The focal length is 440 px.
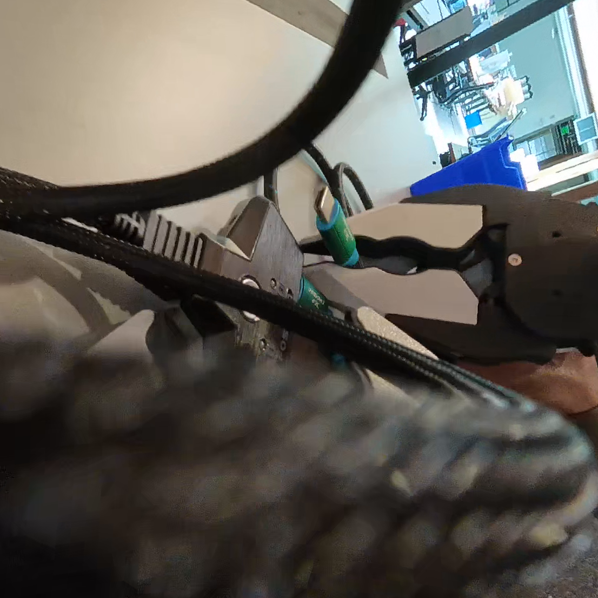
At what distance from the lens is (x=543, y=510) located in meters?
0.069

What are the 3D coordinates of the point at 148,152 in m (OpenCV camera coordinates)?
(-0.060, -0.055, 0.171)

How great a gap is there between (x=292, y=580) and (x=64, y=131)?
0.145 m

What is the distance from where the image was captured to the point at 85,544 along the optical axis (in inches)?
2.26

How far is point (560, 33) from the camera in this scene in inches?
210.05

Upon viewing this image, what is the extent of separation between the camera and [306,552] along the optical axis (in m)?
0.059

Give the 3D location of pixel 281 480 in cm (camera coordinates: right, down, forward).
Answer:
(-0.3, 3.1, 7.1)

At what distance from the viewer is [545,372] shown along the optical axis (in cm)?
23.9

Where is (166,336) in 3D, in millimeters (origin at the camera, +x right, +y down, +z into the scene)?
(-36, 11, 112)

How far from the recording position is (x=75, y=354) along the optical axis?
107mm

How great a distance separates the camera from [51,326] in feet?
0.381

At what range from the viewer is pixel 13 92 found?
0.128 m

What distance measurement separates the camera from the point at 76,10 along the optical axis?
6.24 inches
